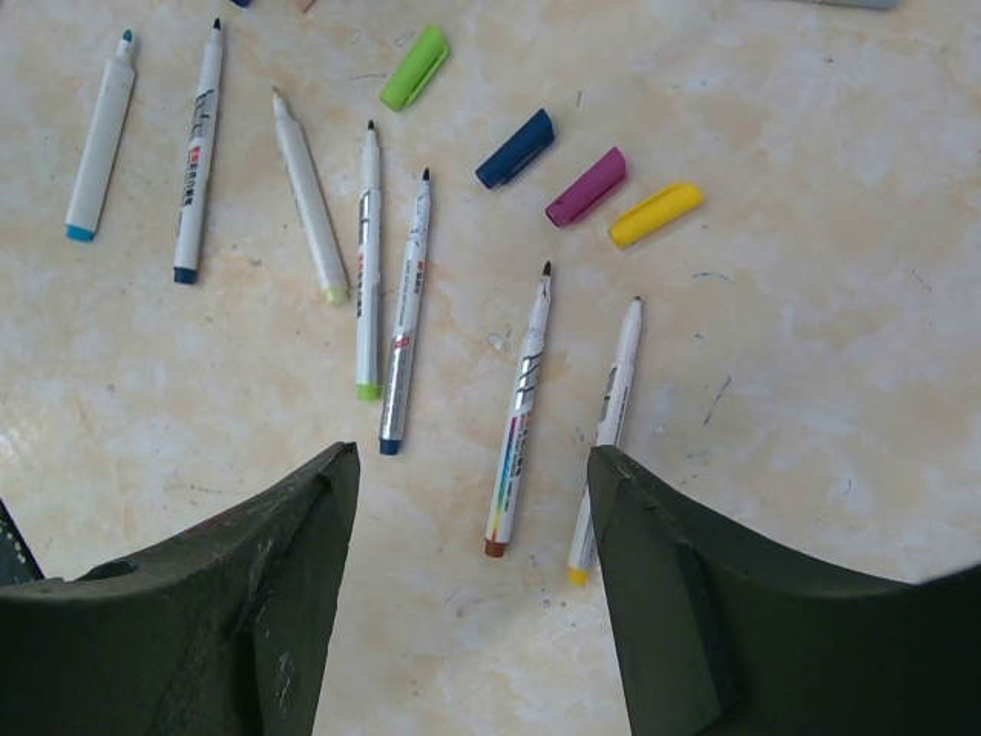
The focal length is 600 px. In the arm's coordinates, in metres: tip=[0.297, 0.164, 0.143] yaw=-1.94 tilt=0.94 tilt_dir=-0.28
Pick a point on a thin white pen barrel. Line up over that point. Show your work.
Thin white pen barrel: at (117, 77)
Spot straight below the gripper: (510, 434)
Offset right in the picture ≈ -0.201 m
Offset up in the picture ≈ 0.179 m
Picture right, in the arm's axes = (cos(yaw), sin(yaw)) = (cos(-1.94), sin(-1.94)) = (-0.361, -0.933)
Picture up, in the arm's axes = (-sin(yaw), cos(yaw)) = (0.933, -0.361)
Move = offset right * picture right + offset up * picture up = -0.201 * (-0.361, -0.933) + 0.179 * (0.933, -0.361) = (0.240, 0.123) m
Target = tip + move = (0.297, 0.164) + (0.240, 0.123) = (0.537, 0.287) m
Length of the move = sqrt(0.240^2 + 0.123^2) = 0.270 m
Lined up before moving (within 0.02 m)? 0.270 >= 0.02, so no
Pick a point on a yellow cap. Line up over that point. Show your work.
Yellow cap: at (672, 203)
Spot straight below the gripper: (510, 434)
Offset right in the picture ≈ 0.072 m
Offset up in the picture ≈ 0.101 m
Picture right, in the arm's axes = (cos(yaw), sin(yaw)) = (cos(-1.94), sin(-1.94)) = (-0.361, -0.933)
Picture up, in the arm's axes = (-sin(yaw), cos(yaw)) = (0.933, -0.361)
Move = offset right * picture right + offset up * picture up = 0.072 * (-0.361, -0.933) + 0.101 * (0.933, -0.361) = (0.068, -0.104) m
Target = tip + move = (0.297, 0.164) + (0.068, -0.104) = (0.365, 0.060) m
Length of the move = sqrt(0.068^2 + (-0.104)^2) = 0.124 m
Lined up before moving (within 0.02 m)? 0.124 >= 0.02, so no
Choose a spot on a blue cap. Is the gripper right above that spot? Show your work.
Blue cap: at (537, 134)
Spot straight below the gripper: (510, 434)
Offset right in the picture ≈ 0.013 m
Offset up in the picture ≈ 0.135 m
Picture right, in the arm's axes = (cos(yaw), sin(yaw)) = (cos(-1.94), sin(-1.94)) = (-0.361, -0.933)
Picture up, in the arm's axes = (-sin(yaw), cos(yaw)) = (0.933, -0.361)
Move = offset right * picture right + offset up * picture up = 0.013 * (-0.361, -0.933) + 0.135 * (0.933, -0.361) = (0.121, -0.061) m
Target = tip + move = (0.297, 0.164) + (0.121, -0.061) = (0.418, 0.103) m
Length of the move = sqrt(0.121^2 + (-0.061)^2) = 0.136 m
Lined up (within 0.02 m)? 0.136 >= 0.02, so no
